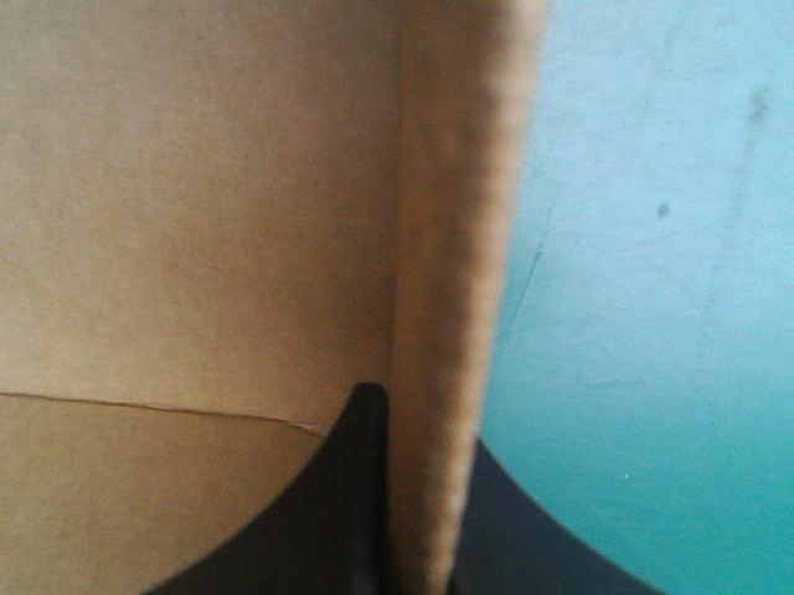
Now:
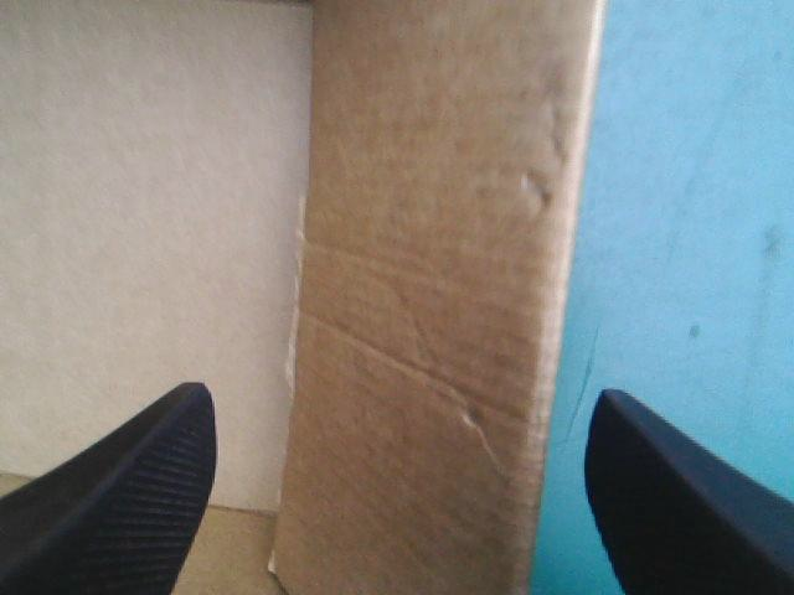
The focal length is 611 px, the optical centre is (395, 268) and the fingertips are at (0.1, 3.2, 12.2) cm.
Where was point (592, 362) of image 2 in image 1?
[542, 247]
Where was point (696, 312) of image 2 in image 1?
[667, 187]
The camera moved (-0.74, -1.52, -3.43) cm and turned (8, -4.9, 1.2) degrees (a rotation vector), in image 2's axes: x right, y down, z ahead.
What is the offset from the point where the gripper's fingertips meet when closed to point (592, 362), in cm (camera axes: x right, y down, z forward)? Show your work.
Same point in image 1: (542, 247)
Lens distortion: small
Without the rotation = (542, 247) rotated by (-8, 4.9, -1.2) degrees = (600, 329)
Shift in y = 329 - 362 = -33 px
Pixels from centre = 329 - 268 = 61 px
Depth = (focal length × move down - pixels from centre × move ahead) / shift = (611 × (-1.52) - 61 × (-3.43)) / (-33) = (-928.72 - (-209.23)) / (-33) = -719.49 / (-33) = 21.8 cm
Right of the camera = (x - centre x) × depth / focal length = (592 - 395) × 21.8 / 611 = 7.0 cm
Down from the camera = (y - centre y) × depth / focal length = (362 - 268) × 21.8 / 611 = 3.4 cm
From the fingertips = (right, down, depth) - fingertips = (7.0, 3.4, 21.8) - (0.1, 3.2, 12.2) = (6.9, 0.2, 9.6) cm
Would closing now pinch that exact spot? no
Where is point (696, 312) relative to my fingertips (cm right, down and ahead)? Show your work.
Same point in image 1: (667, 187)
Lens distortion: small
Without the rotation = (667, 187) rotated by (-8, 4.9, -1.2) degrees = (728, 265)
Shift in y = 265 - 312 = -47 px
Pixels from centre = 265 - 268 = -3 px
Depth = (focal length × move down - pixels from centre × move ahead) / shift = (611 × (-1.52) - (-3) × (-3.43)) / (-47) = (-928.72 - 10.29) / (-47) = -939.01 / (-47) = 20.0 cm
Right of the camera = (x - centre x) × depth / focal length = (696 - 395) × 20.0 / 611 = 9.9 cm
Down from the camera = (y - centre y) × depth / focal length = (312 - 268) × 20.0 / 611 = 1.4 cm
From the fingertips = (right, down, depth) - fingertips = (9.9, 1.4, 20.0) - (0.1, 3.2, 12.2) = (9.8, -1.8, 7.8) cm
Would closing now pinch that exact spot? no
